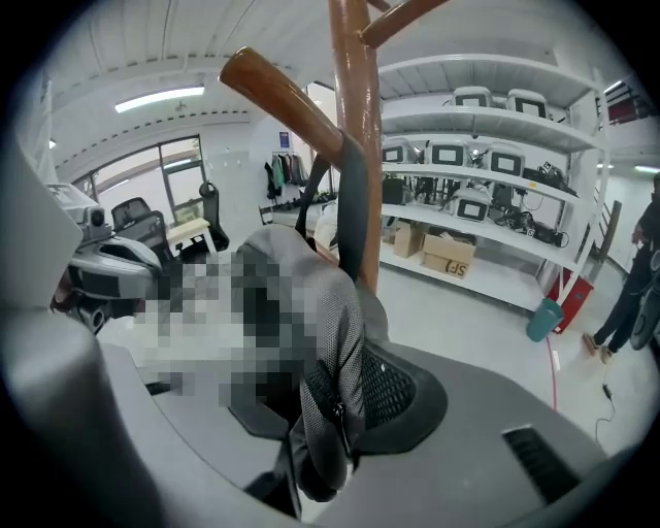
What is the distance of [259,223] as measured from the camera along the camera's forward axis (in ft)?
11.57

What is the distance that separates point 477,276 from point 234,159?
437.3cm

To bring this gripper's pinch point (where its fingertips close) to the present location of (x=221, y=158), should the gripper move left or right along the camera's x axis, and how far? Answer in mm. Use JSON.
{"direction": "left", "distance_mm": 2350}

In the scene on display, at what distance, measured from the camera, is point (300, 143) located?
157.15 inches

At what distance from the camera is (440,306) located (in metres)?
1.09

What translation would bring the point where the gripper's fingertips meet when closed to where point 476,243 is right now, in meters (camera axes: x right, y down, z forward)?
(1.054, -0.198, 0.831)

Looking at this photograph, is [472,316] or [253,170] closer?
[472,316]

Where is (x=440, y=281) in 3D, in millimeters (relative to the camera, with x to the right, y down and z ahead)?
(996, 172, 1341)

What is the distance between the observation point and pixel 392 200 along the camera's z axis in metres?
1.40

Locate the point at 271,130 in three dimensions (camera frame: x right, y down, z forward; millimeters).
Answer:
(-1649, -3343, 3056)

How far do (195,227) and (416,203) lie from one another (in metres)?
2.09

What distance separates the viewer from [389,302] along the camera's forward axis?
3.966 ft

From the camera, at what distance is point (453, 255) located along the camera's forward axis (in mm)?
1033

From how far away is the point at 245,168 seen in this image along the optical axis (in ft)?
9.38

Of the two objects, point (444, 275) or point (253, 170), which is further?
point (253, 170)

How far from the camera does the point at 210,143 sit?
2.11 m

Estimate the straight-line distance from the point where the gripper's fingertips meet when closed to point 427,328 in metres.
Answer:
1.14

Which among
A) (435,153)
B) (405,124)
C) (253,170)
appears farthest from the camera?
(253,170)

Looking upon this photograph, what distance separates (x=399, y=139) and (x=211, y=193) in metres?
1.89

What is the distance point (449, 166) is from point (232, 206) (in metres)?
3.66

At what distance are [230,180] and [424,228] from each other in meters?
3.61

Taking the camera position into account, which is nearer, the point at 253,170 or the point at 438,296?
the point at 438,296

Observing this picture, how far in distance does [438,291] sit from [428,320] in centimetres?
36.4

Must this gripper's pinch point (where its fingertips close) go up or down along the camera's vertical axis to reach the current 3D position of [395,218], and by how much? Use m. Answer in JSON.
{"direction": "up", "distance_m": 0.589}

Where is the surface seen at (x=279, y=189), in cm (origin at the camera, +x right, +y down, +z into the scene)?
(-141.1, -182.4, 351.1)

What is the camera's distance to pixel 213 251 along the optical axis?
1234 mm

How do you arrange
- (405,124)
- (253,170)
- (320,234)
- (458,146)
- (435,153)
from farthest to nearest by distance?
(253,170) → (320,234) → (405,124) → (435,153) → (458,146)
